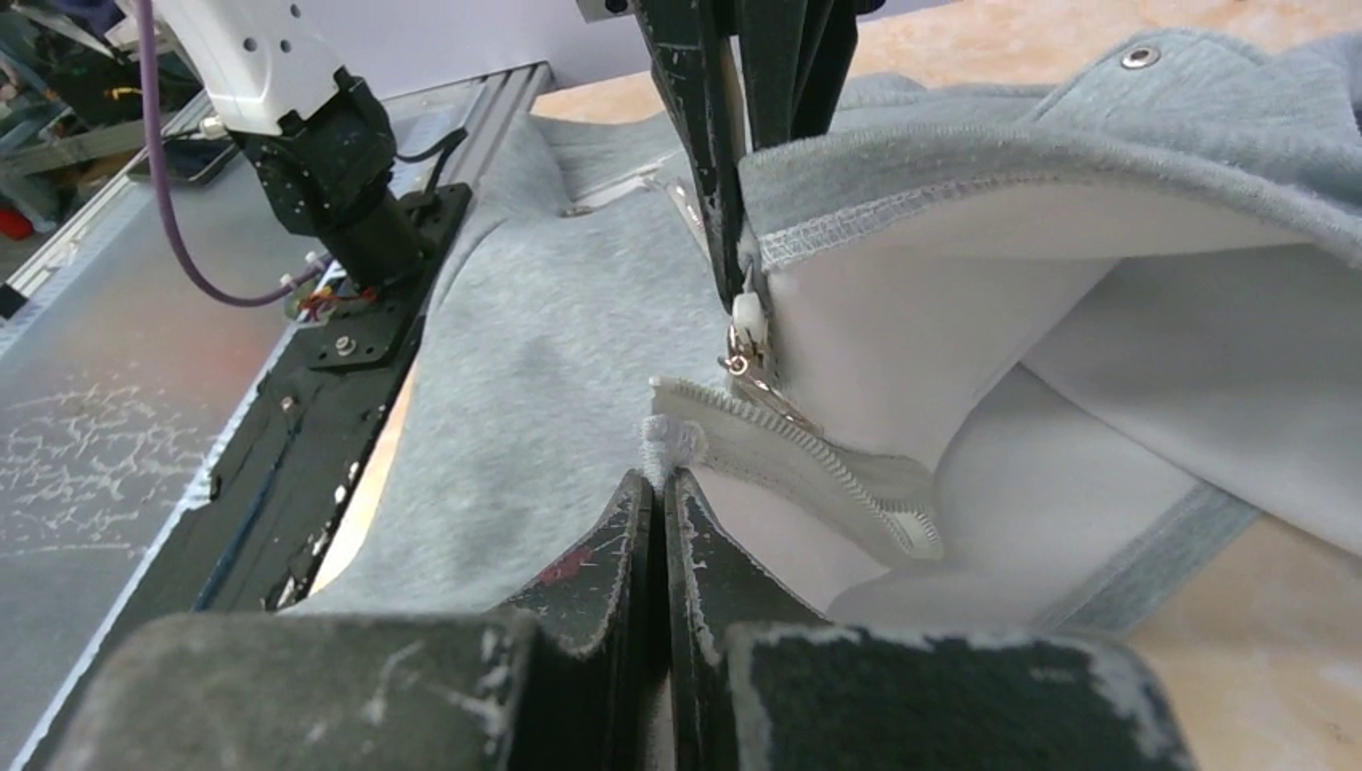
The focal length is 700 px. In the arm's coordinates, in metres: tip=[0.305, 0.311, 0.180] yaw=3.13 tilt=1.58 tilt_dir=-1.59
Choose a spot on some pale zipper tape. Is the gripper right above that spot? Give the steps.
Pale zipper tape: pixel (683, 436)
Spot straight below the gripper: (662, 485)
Offset right in the image ≈ 0.007 m
Offset up in the image ≈ 0.006 m
Image right, in the arm's axes = (cos(yaw), sin(yaw)) = (cos(3.13), sin(3.13)) = (-1.000, 0.012)
Image up, in the arm's axes = (-sin(yaw), cos(yaw)) = (-0.012, -1.000)
Move = offset right × image right + offset up × image up = 0.007 × (-1.000, 0.012) + 0.006 × (-0.012, -1.000) = (-0.007, -0.006) m
Target = tip + move = (0.305, 0.311) + (-0.007, -0.006) = (0.298, 0.305) m
Distance to move = √((-0.007)² + (-0.006)²) = 0.009 m
Lined up (within 0.02 m)? 0.009 < 0.02, so yes
